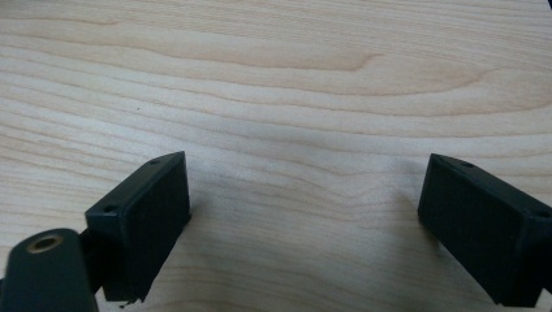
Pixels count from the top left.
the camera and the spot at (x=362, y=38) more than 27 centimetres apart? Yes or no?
No
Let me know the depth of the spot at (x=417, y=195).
The spot at (x=417, y=195) sits 10.3 centimetres from the camera.
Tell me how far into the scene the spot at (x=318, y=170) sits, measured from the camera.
Looking through the camera, the spot at (x=318, y=170) is about 10.8 centimetres away.
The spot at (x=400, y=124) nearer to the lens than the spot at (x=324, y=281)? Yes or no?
No
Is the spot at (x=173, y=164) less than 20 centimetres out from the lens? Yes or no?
Yes
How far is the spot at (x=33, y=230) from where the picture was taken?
The camera is separated from the spot at (x=33, y=230) by 9.8 centimetres.
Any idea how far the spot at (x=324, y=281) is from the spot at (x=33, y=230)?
In the real scene, the spot at (x=324, y=281) and the spot at (x=33, y=230) are separated by 10.1 centimetres, point to point.
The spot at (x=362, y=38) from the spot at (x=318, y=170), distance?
The 3D distance between the spot at (x=362, y=38) and the spot at (x=318, y=170) comes to 7.8 centimetres.
